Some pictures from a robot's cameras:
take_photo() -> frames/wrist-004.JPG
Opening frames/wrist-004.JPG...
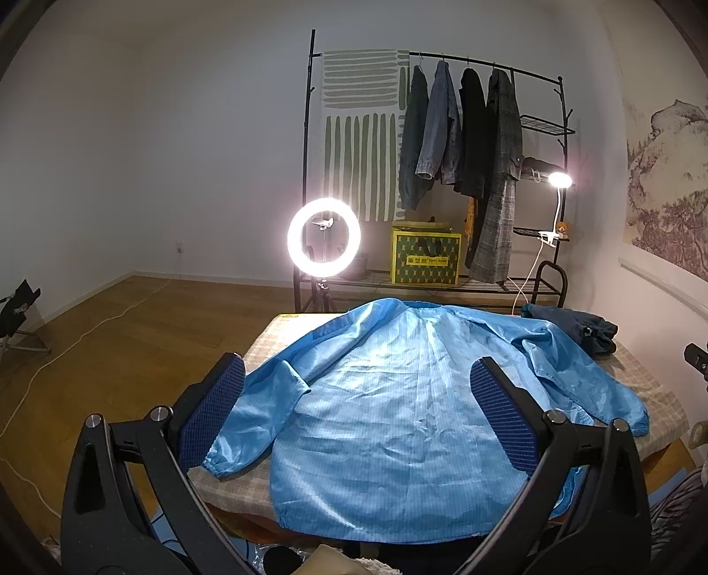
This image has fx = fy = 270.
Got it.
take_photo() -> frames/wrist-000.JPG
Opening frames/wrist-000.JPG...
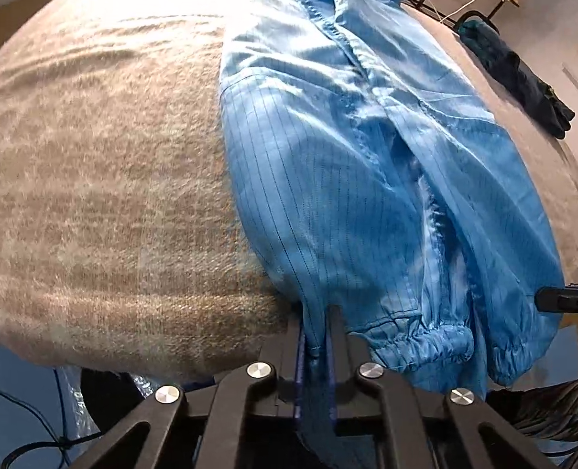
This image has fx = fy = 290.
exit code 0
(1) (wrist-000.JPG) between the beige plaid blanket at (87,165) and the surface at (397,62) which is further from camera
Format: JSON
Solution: {"value": "surface at (397,62)"}
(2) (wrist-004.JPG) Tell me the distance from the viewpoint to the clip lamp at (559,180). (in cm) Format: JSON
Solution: {"value_cm": 92}
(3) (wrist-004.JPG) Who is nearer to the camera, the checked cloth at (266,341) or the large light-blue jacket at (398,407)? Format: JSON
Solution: {"value": "large light-blue jacket"}
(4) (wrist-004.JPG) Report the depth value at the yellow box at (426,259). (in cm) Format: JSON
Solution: {"value_cm": 129}
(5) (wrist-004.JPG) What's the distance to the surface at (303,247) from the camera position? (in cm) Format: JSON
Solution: {"value_cm": 88}
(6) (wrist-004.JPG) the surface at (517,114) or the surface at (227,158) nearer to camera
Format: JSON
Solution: {"value": "surface at (517,114)"}
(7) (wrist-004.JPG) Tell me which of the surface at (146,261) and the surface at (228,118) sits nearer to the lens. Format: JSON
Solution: {"value": "surface at (228,118)"}
